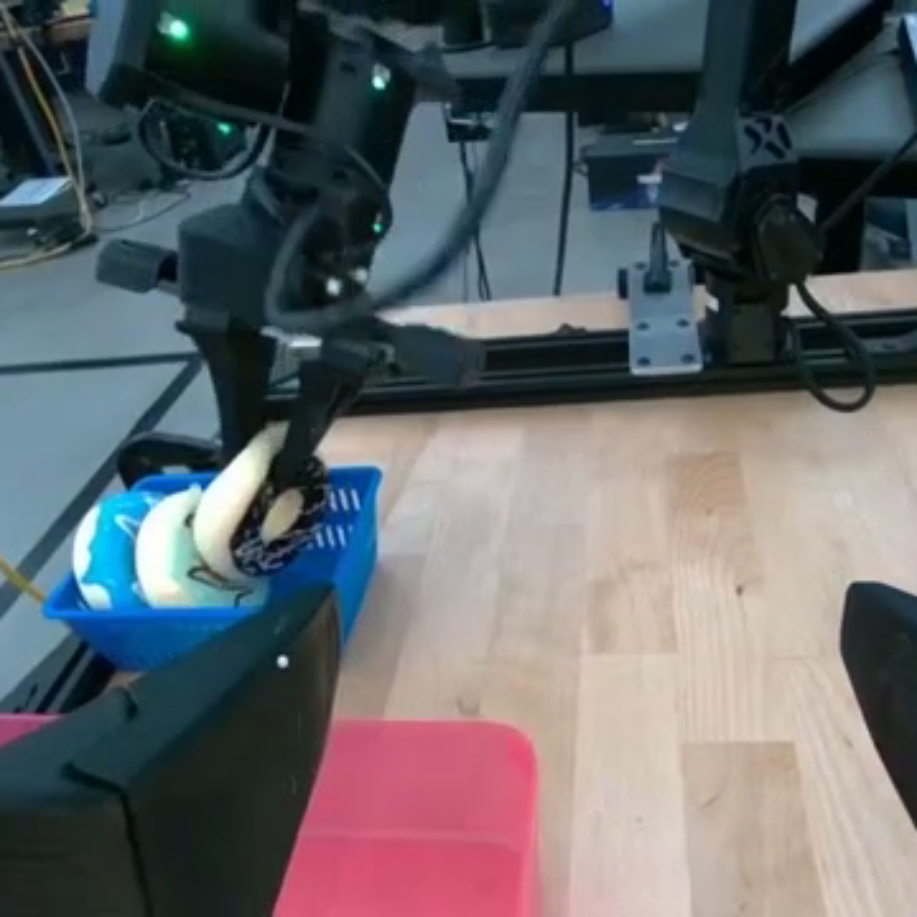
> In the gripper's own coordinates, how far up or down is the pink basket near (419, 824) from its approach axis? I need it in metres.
0.199 metres down.
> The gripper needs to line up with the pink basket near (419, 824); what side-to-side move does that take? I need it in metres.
0.050 metres left.
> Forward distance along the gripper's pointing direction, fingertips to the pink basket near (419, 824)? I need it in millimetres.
About 174 millimetres.
